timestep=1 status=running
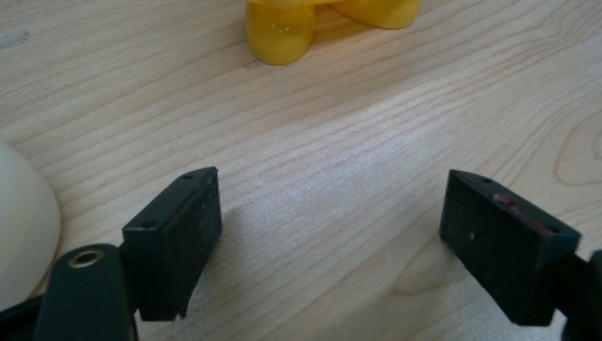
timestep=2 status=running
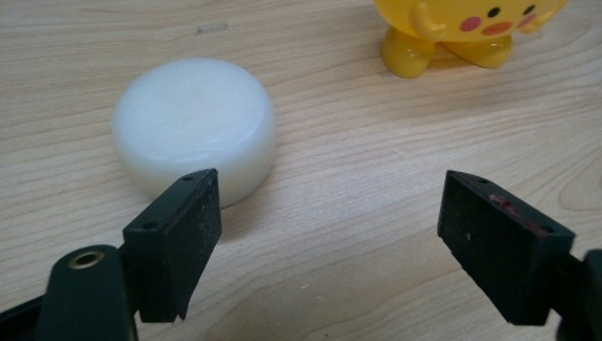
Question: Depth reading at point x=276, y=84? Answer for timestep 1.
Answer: 13.5 centimetres

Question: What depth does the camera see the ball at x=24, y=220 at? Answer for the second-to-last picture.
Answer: 8.4 centimetres

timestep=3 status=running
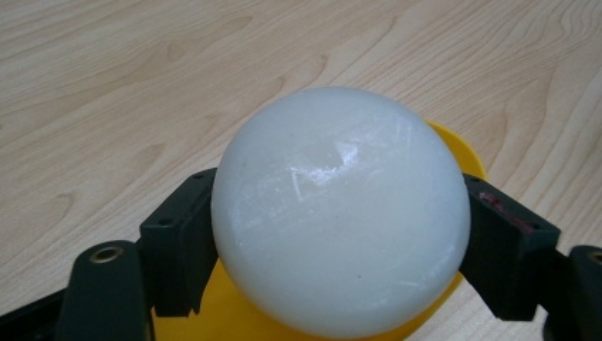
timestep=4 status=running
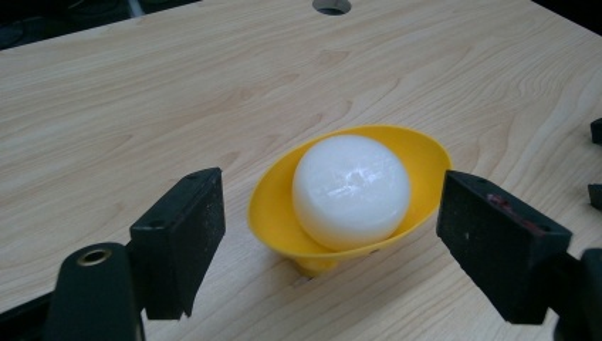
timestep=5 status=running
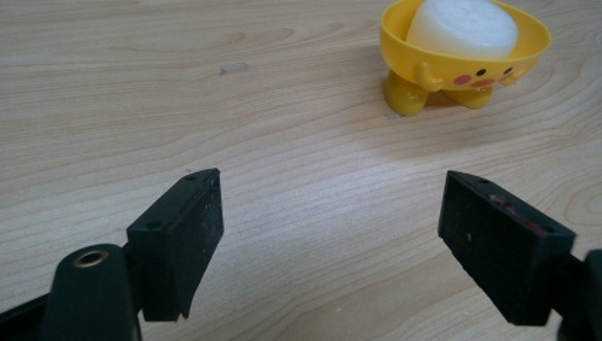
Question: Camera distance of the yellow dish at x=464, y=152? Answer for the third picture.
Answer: 10.3 centimetres

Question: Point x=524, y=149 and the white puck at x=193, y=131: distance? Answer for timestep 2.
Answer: 17.5 centimetres

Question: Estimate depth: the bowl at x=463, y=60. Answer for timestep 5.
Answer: 18.0 centimetres

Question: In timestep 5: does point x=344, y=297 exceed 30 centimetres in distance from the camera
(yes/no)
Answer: No

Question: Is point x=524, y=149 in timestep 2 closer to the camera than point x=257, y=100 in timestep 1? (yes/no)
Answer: No

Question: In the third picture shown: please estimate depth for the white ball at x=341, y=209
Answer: 7.0 centimetres

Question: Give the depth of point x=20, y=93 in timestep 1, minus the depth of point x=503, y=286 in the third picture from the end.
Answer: 6.1 centimetres

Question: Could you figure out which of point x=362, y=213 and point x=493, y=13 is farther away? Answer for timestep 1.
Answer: Point x=493, y=13

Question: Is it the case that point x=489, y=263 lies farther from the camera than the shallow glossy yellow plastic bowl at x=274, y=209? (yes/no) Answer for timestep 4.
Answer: No

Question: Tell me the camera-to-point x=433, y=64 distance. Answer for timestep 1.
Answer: 14.1 centimetres

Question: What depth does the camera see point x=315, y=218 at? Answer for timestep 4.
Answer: 16.1 centimetres

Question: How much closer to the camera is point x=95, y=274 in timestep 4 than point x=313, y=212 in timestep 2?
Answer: 8.5 centimetres

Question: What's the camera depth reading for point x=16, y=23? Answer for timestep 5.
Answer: 22.2 centimetres

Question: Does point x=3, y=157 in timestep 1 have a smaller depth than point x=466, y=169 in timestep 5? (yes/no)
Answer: Yes

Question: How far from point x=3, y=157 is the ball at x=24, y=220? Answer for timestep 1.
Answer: 1.9 centimetres

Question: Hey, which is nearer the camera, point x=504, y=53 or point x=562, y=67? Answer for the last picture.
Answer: Point x=504, y=53

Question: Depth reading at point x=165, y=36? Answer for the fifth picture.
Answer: 23.9 centimetres

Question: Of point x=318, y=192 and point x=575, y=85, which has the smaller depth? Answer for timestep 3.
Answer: Point x=318, y=192

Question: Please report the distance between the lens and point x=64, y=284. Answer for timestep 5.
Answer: 5.5 centimetres

